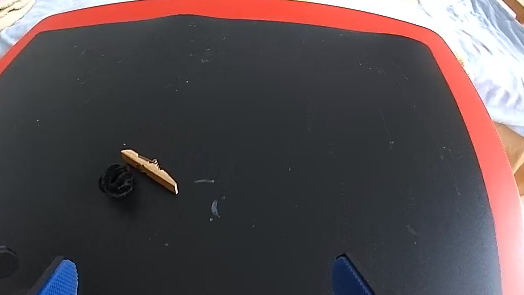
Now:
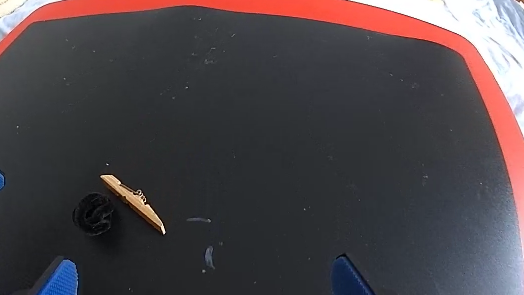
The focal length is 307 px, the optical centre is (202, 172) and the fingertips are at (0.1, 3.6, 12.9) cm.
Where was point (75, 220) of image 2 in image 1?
[102, 185]
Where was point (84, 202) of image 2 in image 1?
[109, 170]
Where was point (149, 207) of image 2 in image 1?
[163, 171]
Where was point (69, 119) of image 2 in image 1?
[86, 111]
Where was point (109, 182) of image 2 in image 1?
[128, 155]
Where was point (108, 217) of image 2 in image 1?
[130, 181]
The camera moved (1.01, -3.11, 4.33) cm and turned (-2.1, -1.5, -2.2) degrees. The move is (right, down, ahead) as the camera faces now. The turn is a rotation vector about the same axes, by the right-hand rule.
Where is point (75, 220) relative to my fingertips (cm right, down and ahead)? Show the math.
Same point in image 1: (102, 185)
Lens distortion: small
With the camera's turn undone = (102, 185) rotated by (2.1, 1.5, 2.2) degrees = (111, 170)
Disparity in y = 170 - 220 = -50 px
Pixels from centre = 170 - 172 = -2 px
Depth = (focal length · move down - pixels from centre · move ahead) / disparity = (307 · (-3.11) - (-2) · 4.33) / (-50) = (-954.77 - (-8.66)) / (-50) = -946.11 / (-50) = 18.9 cm
Right of the camera ≈ -8.4 cm
Down from the camera ≈ 3.2 cm
From the fingertips = (right, down, depth) - fingertips = (-8.4, 3.2, 18.9) - (0.1, 3.6, 12.9) = (-8.5, -0.4, 6.0) cm
Would the fingertips close on that exact spot? no
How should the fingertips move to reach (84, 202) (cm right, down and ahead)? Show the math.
Same point in image 1: (109, 170)
Lens distortion: small
With the camera's turn undone = (109, 170) rotated by (2.1, 1.5, 2.2) degrees = (118, 155)
Disparity in y = 155 - 202 = -47 px
Pixels from centre = 155 - 172 = -17 px
Depth = (focal length · move down - pixels from centre · move ahead) / disparity = (307 · (-3.11) - (-17) · 4.33) / (-47) = (-954.77 - (-73.61)) / (-47) = -881.16 / (-47) = 18.7 cm
Right of the camera ≈ -7.6 cm
Down from the camera ≈ 1.9 cm
From the fingertips = (right, down, depth) - fingertips = (-7.6, 1.9, 18.7) - (0.1, 3.6, 12.9) = (-7.7, -1.7, 5.8) cm
Would the fingertips close on that exact spot? no
